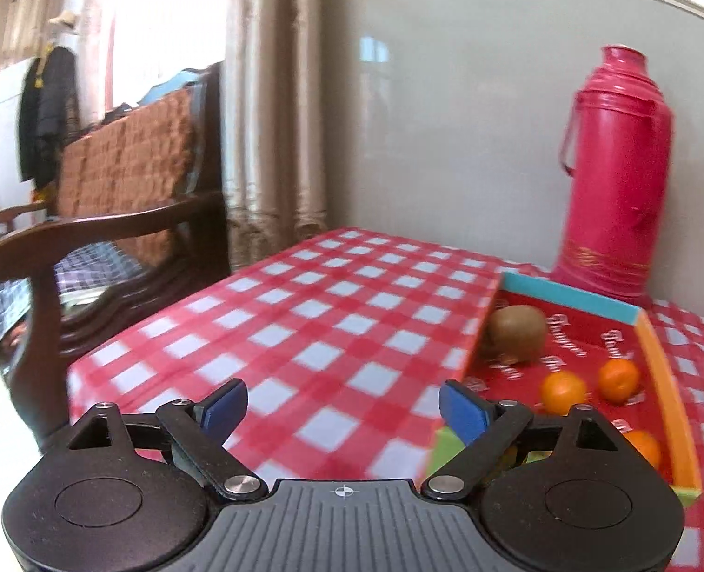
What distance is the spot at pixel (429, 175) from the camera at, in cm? It's about 59.1 cm away.
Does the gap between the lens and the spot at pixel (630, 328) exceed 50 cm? No
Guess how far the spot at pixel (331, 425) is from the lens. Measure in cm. Looks like 22.4 cm.
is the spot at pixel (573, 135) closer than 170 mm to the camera No
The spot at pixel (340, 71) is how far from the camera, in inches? About 23.8 in from the camera.
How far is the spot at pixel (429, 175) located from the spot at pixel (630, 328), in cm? My estimate is 42.5 cm.
